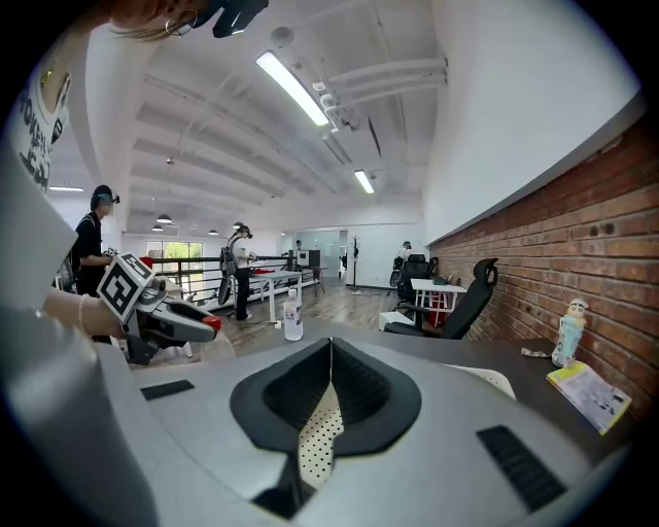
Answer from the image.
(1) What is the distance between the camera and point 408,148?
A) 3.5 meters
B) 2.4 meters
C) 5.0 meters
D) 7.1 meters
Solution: B
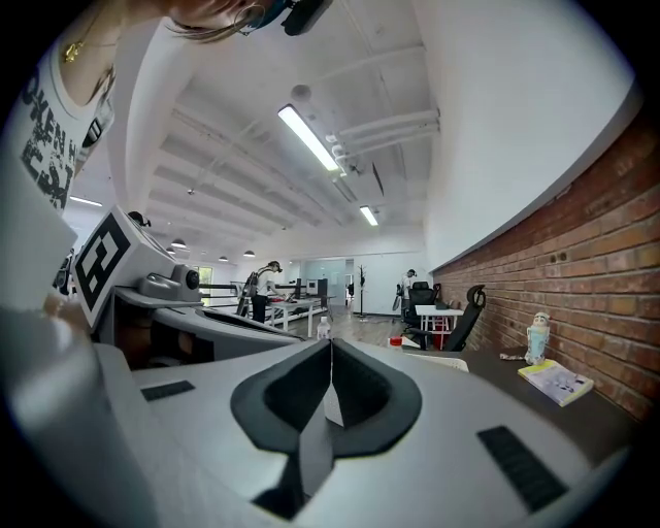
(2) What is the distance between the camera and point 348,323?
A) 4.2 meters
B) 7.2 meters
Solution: A
